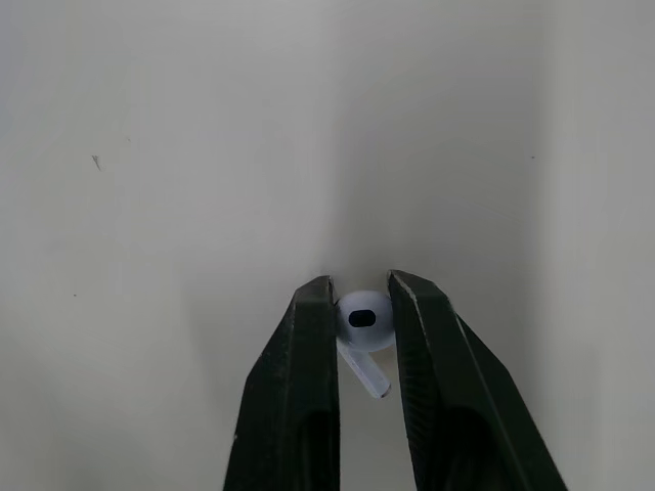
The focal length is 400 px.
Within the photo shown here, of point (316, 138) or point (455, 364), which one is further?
point (316, 138)

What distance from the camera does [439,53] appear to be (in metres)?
0.084

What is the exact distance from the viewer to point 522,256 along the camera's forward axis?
0.099m

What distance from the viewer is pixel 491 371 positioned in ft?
0.213

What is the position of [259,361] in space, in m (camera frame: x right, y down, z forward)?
(-0.012, 0.020, 0.070)

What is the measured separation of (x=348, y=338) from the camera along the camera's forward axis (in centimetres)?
9.3

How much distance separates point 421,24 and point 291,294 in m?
0.068

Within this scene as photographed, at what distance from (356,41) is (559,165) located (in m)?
0.054

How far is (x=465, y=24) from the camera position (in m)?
0.083

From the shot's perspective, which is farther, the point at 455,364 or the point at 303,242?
the point at 303,242

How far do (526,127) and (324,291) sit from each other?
0.058 metres

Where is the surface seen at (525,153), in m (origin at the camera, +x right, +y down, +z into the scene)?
(0.045, -0.021, 0.091)

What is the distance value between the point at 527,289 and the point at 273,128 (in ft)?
0.244

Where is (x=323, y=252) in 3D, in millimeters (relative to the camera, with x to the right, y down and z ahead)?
(-1, 1, 99)

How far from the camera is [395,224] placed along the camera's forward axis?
0.317 feet

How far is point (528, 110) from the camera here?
0.290 ft

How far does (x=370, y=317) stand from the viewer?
94 mm

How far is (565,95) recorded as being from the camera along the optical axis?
3.45 inches

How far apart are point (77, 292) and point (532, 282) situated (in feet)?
0.384

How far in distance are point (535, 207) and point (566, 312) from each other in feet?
0.101
